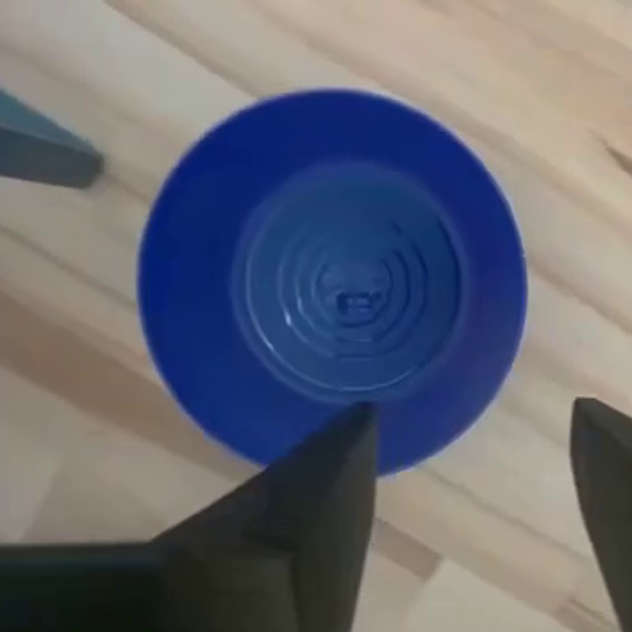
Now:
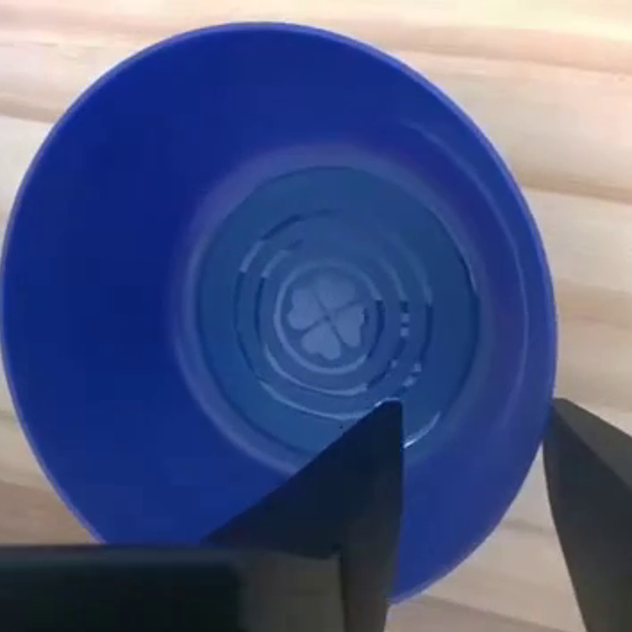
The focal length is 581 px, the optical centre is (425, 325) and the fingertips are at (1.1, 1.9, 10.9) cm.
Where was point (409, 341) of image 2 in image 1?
[399, 318]
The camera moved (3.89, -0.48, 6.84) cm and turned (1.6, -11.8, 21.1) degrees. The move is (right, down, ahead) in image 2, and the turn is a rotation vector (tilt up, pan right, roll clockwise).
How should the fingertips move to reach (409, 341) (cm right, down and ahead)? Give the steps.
Same point in image 1: (399, 318)
Lens distortion: small
Corrected for the turn = (399, 318) rotated by (-1.6, 11.8, -21.1) degrees = (519, 322)
Parallax in x = 519 - 409 = 110 px
Pixels from centre = 519 - 425 = 94 px
Depth = (focal length · move right - pixels from centre · move ahead) / parallax = (581 · 3.89 - 94 · 6.84) / 110 = (2260.09 - 642.96) / 110 = 1617.13 / 110 = 14.7 cm
Right of the camera = (x - centre x) · depth / focal length = (409 - 425) · 14.7 / 581 = -0.4 cm
Down from the camera = (y - centre y) · depth / focal length = (341 - 325) · 14.7 / 581 = 0.4 cm
Offset = (right, down, depth) - fingertips = (-0.4, 0.4, 14.7) - (1.1, 1.9, 10.9) = (-1.5, -1.5, 3.8) cm
Is that point where the fingertips would close? no
